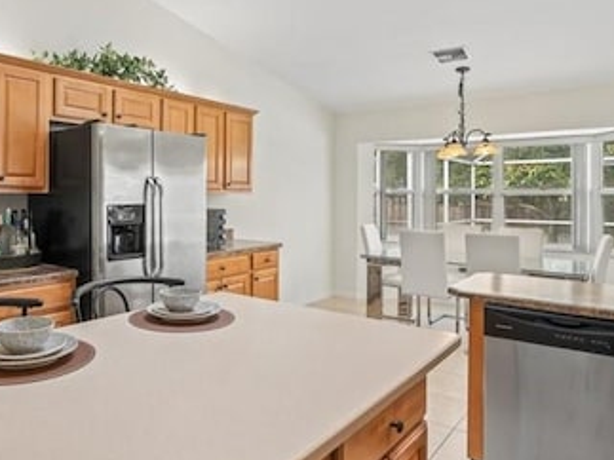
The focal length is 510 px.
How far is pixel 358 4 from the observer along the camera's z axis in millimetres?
3997

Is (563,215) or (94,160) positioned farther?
(563,215)

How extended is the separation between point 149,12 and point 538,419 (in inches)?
152

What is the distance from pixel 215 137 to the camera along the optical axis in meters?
4.31

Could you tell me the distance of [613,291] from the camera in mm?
2617

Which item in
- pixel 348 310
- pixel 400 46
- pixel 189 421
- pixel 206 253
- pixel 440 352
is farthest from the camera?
pixel 348 310

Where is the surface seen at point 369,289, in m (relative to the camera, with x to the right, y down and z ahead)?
(0.58, 0.60, 5.45)

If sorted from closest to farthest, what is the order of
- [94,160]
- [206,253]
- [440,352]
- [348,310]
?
[440,352], [94,160], [206,253], [348,310]

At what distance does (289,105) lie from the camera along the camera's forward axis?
579cm

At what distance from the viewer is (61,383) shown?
104 cm

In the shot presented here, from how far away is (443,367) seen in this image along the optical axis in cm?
424

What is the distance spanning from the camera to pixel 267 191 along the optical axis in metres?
5.49

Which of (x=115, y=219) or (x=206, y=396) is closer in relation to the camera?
(x=206, y=396)

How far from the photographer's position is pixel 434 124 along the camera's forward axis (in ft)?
19.8

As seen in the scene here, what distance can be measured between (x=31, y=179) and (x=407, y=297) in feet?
12.7

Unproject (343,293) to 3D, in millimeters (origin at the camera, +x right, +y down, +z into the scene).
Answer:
(389, 786, 6663)

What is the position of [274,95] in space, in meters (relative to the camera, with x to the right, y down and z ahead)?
(-0.39, -1.48, 5.55)

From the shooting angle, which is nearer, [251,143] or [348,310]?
[251,143]

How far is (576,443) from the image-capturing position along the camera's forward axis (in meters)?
2.36

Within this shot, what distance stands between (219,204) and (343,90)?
6.59 ft

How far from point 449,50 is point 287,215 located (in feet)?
7.66

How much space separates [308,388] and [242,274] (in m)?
3.34

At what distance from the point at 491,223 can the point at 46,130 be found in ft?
16.1
